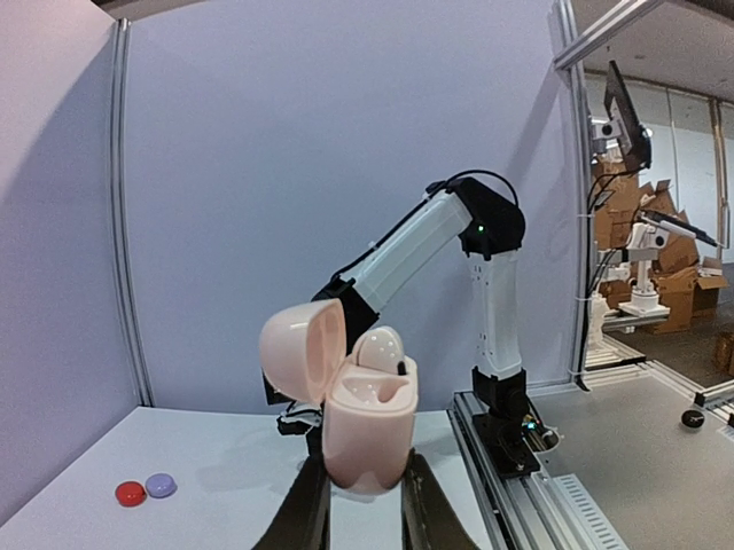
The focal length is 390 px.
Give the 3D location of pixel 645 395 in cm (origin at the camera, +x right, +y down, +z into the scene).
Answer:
(61.2, 27.5, 67.1)

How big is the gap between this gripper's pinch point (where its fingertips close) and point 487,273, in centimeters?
46.4

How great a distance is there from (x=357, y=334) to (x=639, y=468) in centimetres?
50.4

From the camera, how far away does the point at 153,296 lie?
805 mm

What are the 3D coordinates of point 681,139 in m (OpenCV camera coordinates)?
(3.825, -1.572, 3.456)

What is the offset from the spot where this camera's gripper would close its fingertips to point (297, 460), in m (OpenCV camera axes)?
(-0.113, 0.270, 0.511)

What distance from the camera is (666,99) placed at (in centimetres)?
341.2

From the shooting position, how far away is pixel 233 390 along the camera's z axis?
828 mm

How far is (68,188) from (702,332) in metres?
4.627

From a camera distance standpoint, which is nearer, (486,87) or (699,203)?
(486,87)

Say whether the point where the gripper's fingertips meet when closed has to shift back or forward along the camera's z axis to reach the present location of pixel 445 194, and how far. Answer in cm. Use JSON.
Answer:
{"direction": "forward", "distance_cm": 39.4}

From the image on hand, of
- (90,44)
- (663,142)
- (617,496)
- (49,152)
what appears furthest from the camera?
(663,142)

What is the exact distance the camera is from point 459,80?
728 mm

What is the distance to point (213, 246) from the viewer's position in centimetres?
78.7

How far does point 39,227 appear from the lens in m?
0.529

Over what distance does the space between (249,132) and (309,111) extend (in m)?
0.131

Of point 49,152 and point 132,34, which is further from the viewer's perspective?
point 132,34

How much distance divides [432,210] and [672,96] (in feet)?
16.726

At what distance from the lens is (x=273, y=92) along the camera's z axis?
741mm

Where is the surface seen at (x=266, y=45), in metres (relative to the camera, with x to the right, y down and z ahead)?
(-0.208, -0.480, 0.726)

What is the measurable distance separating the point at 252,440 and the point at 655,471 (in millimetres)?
703

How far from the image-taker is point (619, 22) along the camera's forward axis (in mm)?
457

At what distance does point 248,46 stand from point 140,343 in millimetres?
723

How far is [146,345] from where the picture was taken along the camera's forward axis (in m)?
0.823

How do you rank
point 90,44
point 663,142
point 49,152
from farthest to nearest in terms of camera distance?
point 663,142, point 90,44, point 49,152

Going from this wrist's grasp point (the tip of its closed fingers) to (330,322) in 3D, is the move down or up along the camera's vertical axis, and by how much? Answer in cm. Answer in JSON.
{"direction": "up", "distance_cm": 3.9}

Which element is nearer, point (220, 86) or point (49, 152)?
point (49, 152)
